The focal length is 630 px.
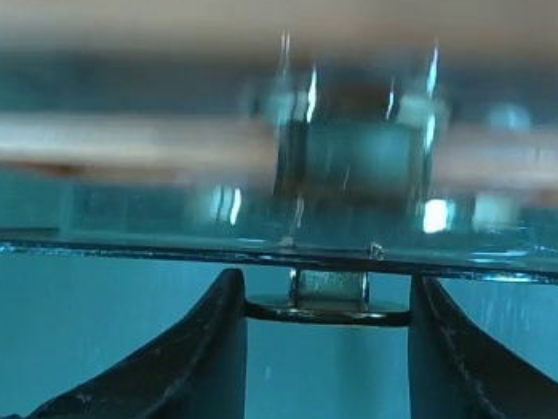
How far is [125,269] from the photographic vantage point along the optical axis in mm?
192

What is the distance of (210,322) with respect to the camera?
0.11 m

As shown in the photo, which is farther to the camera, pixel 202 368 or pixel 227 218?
pixel 227 218

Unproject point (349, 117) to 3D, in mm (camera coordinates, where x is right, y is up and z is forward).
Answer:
(11, 15, 98)

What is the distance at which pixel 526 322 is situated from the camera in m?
0.18

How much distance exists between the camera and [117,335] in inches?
7.55

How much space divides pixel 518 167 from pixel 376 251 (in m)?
0.03

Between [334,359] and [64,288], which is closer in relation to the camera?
[334,359]

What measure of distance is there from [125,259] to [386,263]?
0.10 m

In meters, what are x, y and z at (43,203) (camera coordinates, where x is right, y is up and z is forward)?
(-0.067, 0.002, 0.189)

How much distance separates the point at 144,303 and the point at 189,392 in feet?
0.39

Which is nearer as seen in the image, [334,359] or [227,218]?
[334,359]

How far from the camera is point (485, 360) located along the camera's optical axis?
0.09 metres

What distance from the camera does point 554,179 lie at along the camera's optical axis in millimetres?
108

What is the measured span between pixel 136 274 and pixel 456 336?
0.12m

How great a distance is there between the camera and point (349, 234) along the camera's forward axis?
0.380 ft

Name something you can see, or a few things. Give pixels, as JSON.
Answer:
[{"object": "clear drawer", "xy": [80, 219]}]

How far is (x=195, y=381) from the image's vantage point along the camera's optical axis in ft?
0.27
